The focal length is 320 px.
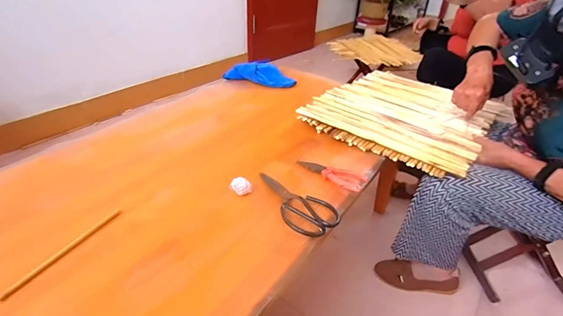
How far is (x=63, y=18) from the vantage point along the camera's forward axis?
1.414 m

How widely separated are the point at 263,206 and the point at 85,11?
1477 mm

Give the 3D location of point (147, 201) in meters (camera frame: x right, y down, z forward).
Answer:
(-0.246, 0.081, 0.579)

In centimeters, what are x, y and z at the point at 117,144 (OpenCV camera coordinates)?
(-37.7, -3.1, 72.7)

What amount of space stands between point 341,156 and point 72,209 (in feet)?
1.791

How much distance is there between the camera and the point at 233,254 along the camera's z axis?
1.645ft

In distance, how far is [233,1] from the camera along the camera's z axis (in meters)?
1.886

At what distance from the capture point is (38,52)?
4.402 feet

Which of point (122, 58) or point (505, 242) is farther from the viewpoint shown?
point (122, 58)

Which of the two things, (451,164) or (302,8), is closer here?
(451,164)

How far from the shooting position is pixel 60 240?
1.740 ft

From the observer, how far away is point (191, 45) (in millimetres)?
1816

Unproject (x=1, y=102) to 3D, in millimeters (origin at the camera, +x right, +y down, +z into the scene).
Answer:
(-1094, -217, 1234)

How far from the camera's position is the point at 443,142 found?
75.3cm

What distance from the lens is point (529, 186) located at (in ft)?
2.247

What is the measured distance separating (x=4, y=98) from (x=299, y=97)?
3.883 feet

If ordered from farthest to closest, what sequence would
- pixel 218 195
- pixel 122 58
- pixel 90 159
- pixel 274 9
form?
pixel 274 9 > pixel 122 58 > pixel 90 159 > pixel 218 195

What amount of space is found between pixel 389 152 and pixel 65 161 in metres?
0.715

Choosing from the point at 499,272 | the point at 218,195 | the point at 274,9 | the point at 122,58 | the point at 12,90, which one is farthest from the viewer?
the point at 274,9

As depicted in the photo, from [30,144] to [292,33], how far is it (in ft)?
5.750

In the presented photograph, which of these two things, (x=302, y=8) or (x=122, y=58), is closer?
(x=122, y=58)

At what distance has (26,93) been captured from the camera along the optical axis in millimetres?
1316

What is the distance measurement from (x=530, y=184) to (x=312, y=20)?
6.941 ft
